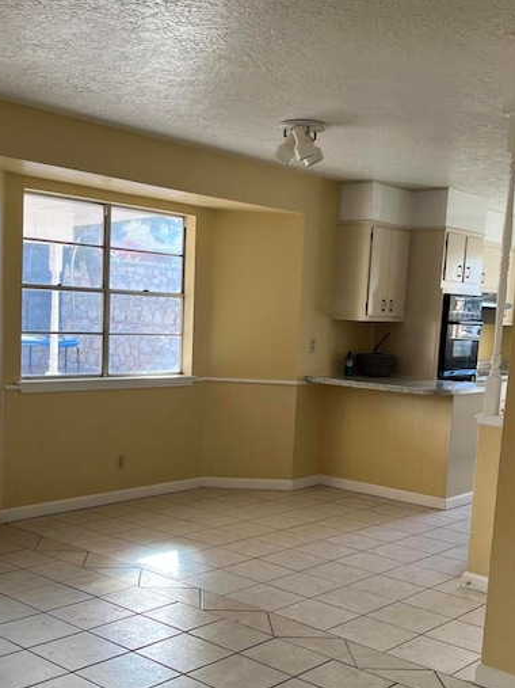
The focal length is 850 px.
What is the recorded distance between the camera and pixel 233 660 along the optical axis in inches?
128

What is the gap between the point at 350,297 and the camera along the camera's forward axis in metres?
6.65

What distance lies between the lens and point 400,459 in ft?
21.0

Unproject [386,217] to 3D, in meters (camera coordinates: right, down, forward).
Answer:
(1.00, -0.96, 6.68)

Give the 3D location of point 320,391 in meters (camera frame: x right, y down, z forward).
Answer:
(0.50, 0.38, 6.72)

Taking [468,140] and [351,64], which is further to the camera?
[468,140]

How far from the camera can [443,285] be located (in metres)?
6.75

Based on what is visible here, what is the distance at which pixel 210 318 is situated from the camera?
6.62 metres

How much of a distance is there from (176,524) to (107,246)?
196 centimetres

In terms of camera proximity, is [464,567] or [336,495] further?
[336,495]

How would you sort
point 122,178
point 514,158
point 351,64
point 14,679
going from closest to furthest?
point 14,679, point 351,64, point 514,158, point 122,178

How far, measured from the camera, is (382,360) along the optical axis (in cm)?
681

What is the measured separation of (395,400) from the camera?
6.43m

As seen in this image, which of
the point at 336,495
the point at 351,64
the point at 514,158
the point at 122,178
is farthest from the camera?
the point at 336,495

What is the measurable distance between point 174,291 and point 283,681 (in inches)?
149

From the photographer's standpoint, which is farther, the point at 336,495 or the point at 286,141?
the point at 336,495

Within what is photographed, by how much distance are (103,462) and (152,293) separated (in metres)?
1.29

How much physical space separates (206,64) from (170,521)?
2.93 meters

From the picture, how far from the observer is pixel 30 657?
3180 millimetres

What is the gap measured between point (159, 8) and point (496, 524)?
2.19m

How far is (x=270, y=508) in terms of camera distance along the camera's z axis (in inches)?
234

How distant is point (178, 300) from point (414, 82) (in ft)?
10.2

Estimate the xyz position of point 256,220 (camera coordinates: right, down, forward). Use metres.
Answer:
(-0.01, -0.92, 6.52)
